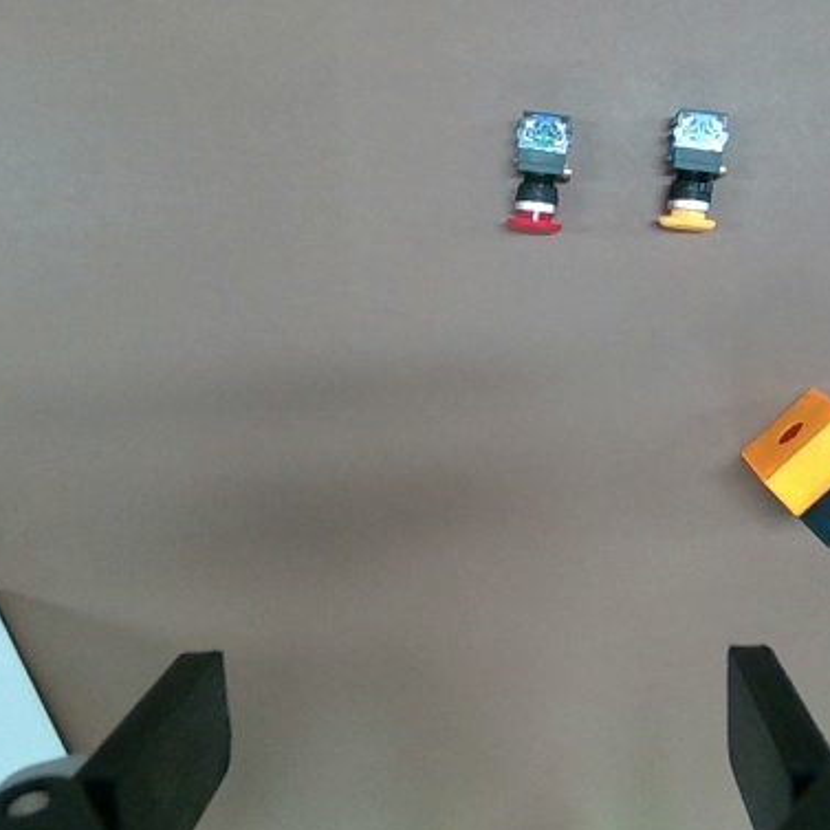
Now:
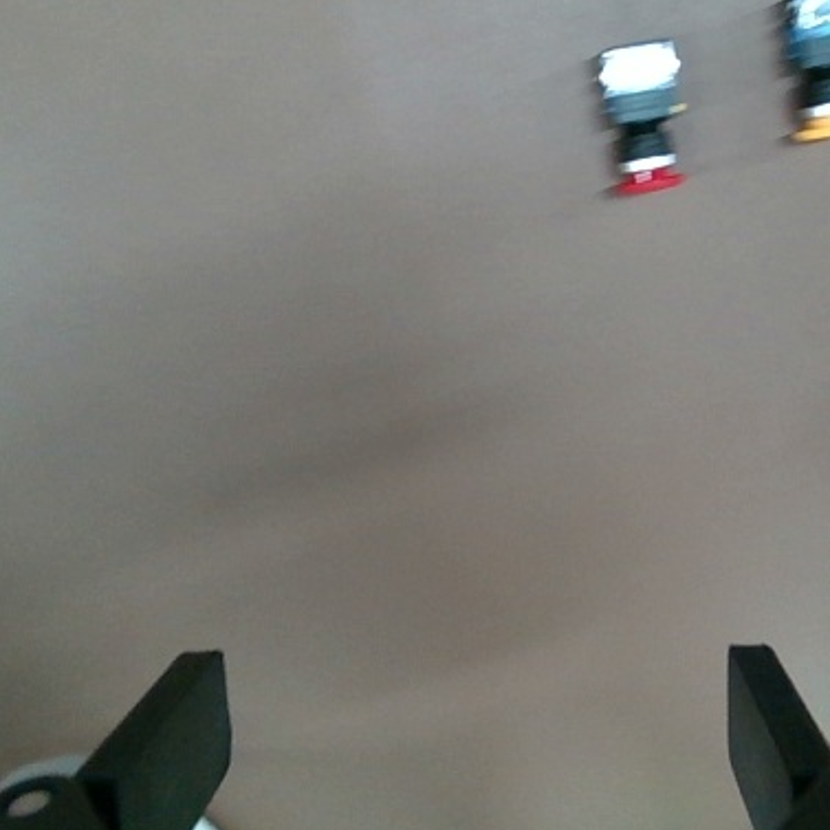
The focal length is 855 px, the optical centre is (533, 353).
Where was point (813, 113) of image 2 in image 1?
[675, 204]
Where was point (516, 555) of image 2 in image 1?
[353, 508]
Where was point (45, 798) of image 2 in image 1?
on the gripper
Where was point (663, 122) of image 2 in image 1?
[557, 181]
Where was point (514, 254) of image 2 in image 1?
[417, 253]
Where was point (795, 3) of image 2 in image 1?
[678, 117]
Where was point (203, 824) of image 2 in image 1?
[20, 671]
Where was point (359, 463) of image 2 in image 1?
[248, 388]
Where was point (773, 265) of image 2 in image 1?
[622, 321]
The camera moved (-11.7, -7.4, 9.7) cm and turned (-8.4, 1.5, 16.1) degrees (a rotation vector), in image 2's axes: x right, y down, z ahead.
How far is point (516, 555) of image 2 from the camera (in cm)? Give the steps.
Match in image 1: (353, 508)
Lens distortion: small
With the camera's turn undone = (353, 508) rotated by (8.4, -1.5, -16.1) degrees = (366, 429)
Shift in x = 366 - 516 = -150 px
Pixels from centre = 366 - 533 = -167 px
Depth = (focal length * move right - pixels from centre * move ahead) / shift = (855 * (-11.7) - (-167) * 9.7) / (-150) = (-10003.5 - (-1619.9)) / (-150) = -8383.6 / (-150) = 55.9 cm
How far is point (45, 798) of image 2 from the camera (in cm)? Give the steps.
Match in image 1: it moves with the camera, so can't triangulate
Estimated depth: about 10.4 cm
